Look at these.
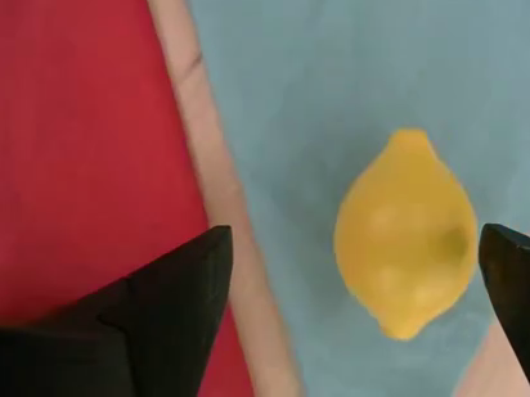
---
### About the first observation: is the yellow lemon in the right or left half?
right

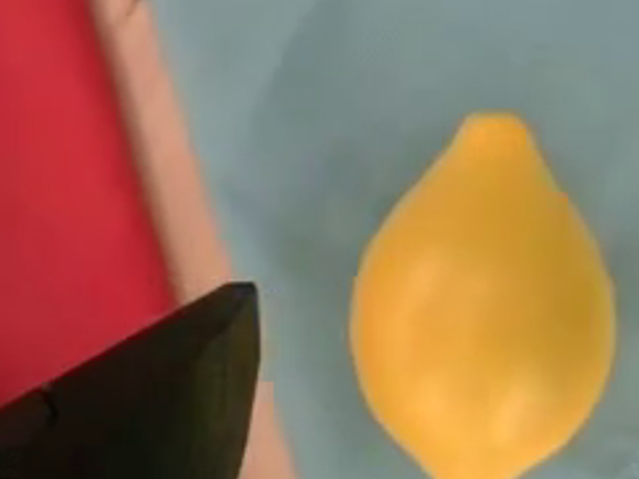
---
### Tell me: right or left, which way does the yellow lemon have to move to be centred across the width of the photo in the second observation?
left

